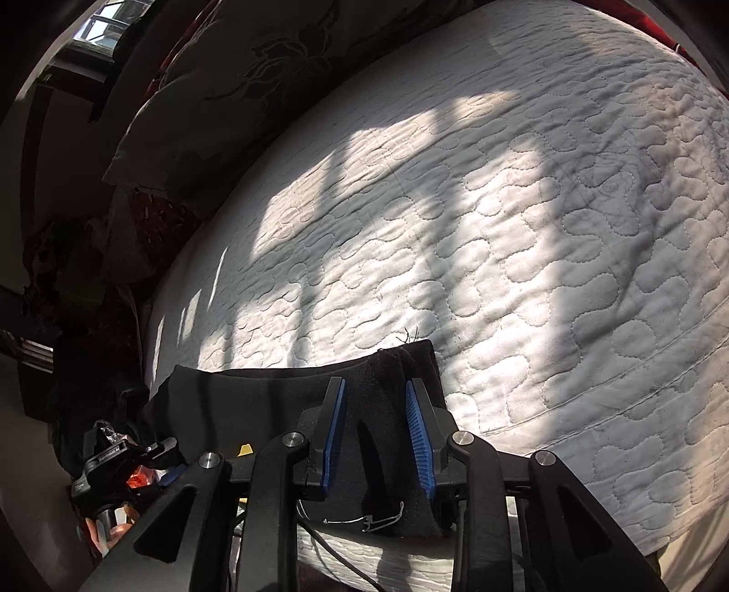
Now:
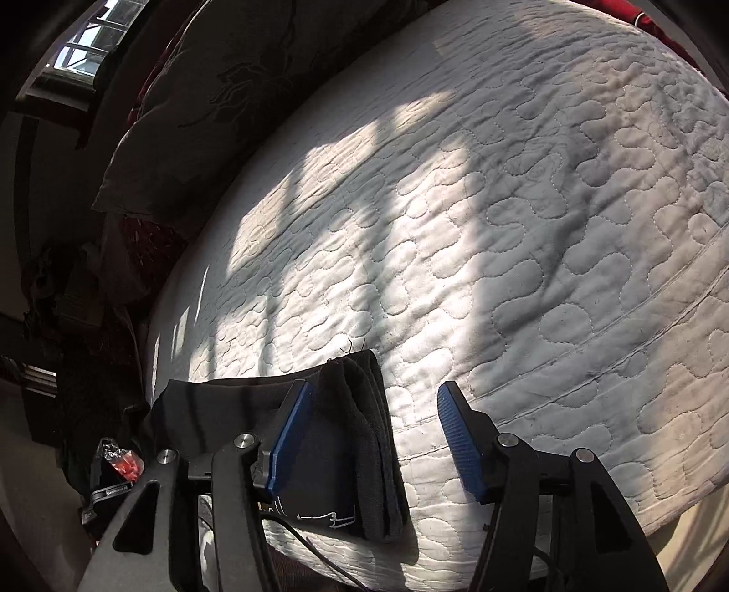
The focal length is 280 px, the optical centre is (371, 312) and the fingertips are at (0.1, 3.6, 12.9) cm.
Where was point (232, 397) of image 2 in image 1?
[256, 388]
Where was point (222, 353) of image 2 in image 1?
[241, 343]
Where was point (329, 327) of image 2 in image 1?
[383, 325]
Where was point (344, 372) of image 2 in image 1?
[401, 366]
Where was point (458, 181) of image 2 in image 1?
[532, 184]
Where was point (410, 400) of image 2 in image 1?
[475, 408]
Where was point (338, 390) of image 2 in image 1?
[391, 384]
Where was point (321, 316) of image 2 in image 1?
[372, 311]
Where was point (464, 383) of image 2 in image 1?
[537, 394]
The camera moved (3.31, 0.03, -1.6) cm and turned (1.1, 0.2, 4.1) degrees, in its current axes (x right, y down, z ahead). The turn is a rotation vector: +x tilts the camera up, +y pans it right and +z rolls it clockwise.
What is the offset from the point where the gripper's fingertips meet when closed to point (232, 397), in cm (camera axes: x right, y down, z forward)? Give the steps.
Match in image 1: (256, 388)
Lens distortion: too large to triangulate
Estimated depth ≈ 20.3 cm
Right of the camera ≈ -11.5 cm
Down from the camera ≈ 7.0 cm
From the fingertips = (right, down, depth) − fingertips = (-11.5, 7.0, 20.3) − (0.1, 3.6, 12.9) = (-11.6, 3.4, 7.4) cm
Would the fingertips close on that exact spot? no
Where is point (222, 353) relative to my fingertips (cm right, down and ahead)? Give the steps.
Match in image 1: (241, 343)
Lens distortion: too large to triangulate
Estimated depth ≈ 25.1 cm
Right of the camera ≈ -15.0 cm
Down from the camera ≈ 4.1 cm
From the fingertips = (right, down, depth) − fingertips = (-15.0, 4.1, 25.1) − (0.1, 3.6, 12.9) = (-15.1, 0.5, 12.2) cm
Would the fingertips close on that exact spot? no
